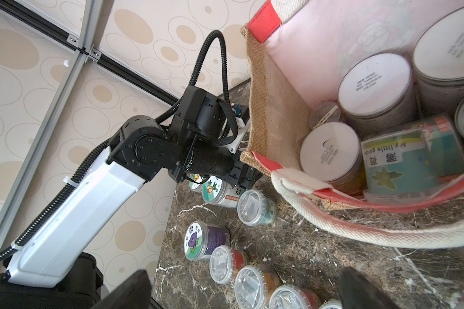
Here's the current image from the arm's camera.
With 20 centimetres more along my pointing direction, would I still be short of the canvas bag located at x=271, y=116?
no

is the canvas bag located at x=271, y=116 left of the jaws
no

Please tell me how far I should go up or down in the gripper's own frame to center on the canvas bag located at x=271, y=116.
up by 3.8 centimetres

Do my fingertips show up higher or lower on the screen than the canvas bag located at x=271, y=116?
lower

